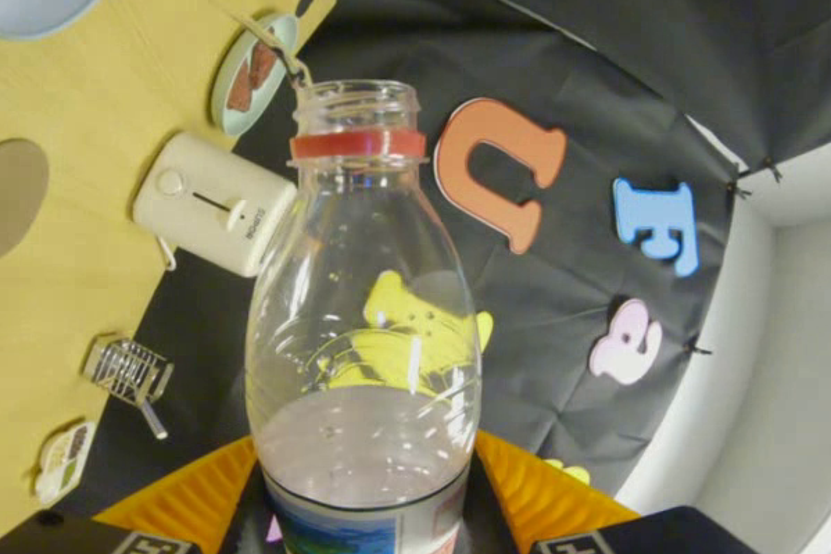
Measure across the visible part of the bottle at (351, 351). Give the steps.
Physical span ≈ 5.6 cm
Edges: (245, 339), (479, 367)
Span in pixels = √((479 - 245)² + (367 - 339)²) = 236 px
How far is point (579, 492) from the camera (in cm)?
9.0
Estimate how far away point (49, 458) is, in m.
0.441
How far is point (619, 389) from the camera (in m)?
1.099
